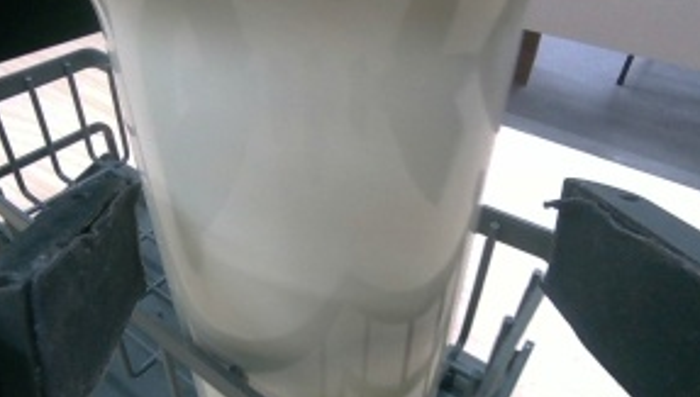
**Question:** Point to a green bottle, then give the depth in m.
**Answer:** Not in the image.

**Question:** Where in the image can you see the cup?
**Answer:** (318, 120)

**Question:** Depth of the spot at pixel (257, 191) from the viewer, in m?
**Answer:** About 0.087 metres.

